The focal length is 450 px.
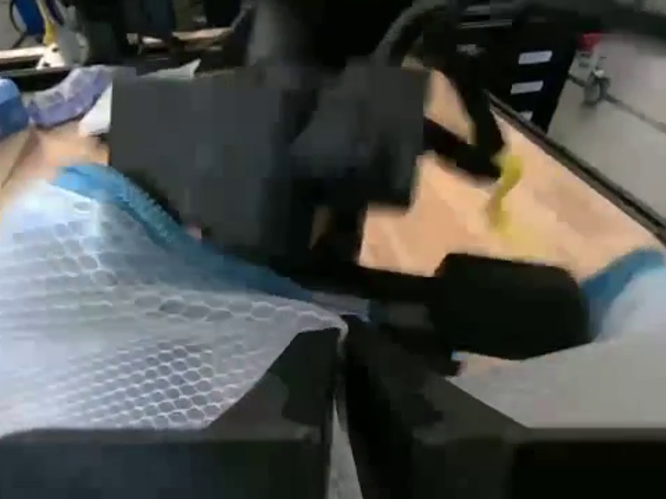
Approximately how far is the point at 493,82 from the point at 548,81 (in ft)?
0.265

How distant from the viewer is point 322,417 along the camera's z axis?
0.061m

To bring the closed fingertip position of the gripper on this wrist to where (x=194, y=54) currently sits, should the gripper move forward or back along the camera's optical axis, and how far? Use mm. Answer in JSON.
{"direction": "forward", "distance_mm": 410}

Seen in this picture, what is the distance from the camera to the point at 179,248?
0.430 feet

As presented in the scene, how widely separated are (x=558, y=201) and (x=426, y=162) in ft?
0.328

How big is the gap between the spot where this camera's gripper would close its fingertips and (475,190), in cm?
26.4

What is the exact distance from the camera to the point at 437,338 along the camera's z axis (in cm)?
12.7

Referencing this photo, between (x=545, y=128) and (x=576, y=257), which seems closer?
(x=576, y=257)

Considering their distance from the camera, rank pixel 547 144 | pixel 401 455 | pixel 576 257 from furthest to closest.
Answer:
1. pixel 547 144
2. pixel 576 257
3. pixel 401 455

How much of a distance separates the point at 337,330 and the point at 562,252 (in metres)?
0.241

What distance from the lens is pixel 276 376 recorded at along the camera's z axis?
72 millimetres

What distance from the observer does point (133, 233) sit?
0.423 ft

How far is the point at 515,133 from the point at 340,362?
384mm

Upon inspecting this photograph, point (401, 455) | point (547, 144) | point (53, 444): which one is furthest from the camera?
point (547, 144)

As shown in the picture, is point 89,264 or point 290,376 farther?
point 89,264

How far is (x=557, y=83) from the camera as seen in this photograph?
2.124 feet

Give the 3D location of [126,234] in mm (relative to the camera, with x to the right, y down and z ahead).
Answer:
(-61, -4, 128)

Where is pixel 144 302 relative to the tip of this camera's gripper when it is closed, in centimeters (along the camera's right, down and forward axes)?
(-5.4, -0.5, 1.4)

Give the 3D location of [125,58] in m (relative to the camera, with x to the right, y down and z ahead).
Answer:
(-0.241, -0.222, 0.502)

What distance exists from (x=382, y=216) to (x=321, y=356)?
243mm

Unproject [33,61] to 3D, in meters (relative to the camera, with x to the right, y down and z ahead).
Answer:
(-0.360, -0.227, 0.509)

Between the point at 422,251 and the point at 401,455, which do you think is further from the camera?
the point at 422,251

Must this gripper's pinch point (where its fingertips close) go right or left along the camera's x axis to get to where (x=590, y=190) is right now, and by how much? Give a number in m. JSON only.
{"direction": "right", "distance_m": 0.187}

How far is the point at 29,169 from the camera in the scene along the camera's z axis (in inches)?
14.07

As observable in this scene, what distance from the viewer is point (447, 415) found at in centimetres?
6.2

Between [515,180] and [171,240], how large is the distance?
0.296 m

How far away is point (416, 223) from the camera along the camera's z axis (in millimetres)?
311
